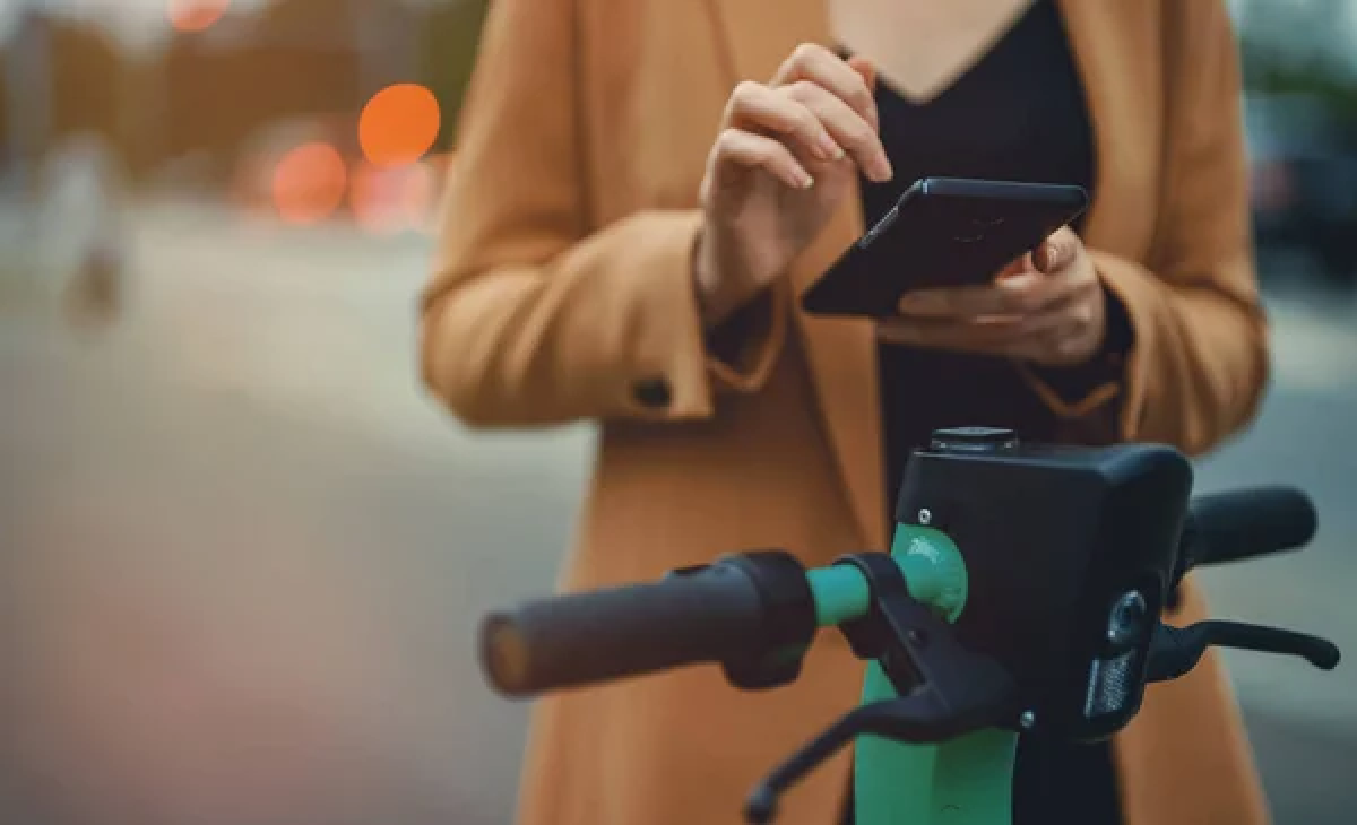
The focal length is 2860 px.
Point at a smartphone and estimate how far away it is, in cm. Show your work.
Pixel: (941, 240)
Edge pixels: (801, 299), (1082, 188)
Apparent size = sqrt((1082 - 801)**2 + (299 - 188)**2) = 302 px
Actual size ~ 14.5 cm
Distance from the camera = focal length * actual size / apparent size = 2860 * 14.5 / 302 = 137.3 cm
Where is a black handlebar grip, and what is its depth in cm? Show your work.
Pixel: (625, 631)
Edge pixels: (482, 658), (763, 604)
Apparent size = sqrt((763 - 482)**2 + (658 - 604)**2) = 286 px
Actual size ~ 12.0 cm
Distance from the camera = focal length * actual size / apparent size = 2860 * 12.0 / 286 = 120.0 cm
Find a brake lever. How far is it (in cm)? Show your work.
Pixel: (1231, 636)
Edge pixels: (1150, 649), (1333, 643)
Apparent size = sqrt((1333 - 1150)**2 + (649 - 643)**2) = 183 px
Actual size ~ 9.1 cm
Distance from the camera = focal length * actual size / apparent size = 2860 * 9.1 / 183 = 142.2 cm
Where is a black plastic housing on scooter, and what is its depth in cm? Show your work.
Pixel: (1057, 563)
Edge pixels: (998, 430), (1127, 722)
Apparent size = sqrt((1127 - 998)**2 + (722 - 430)**2) = 319 px
Actual size ~ 14.5 cm
Distance from the camera = focal length * actual size / apparent size = 2860 * 14.5 / 319 = 130.0 cm
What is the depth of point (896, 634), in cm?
128.6
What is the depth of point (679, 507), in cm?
171.5
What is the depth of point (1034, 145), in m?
1.59
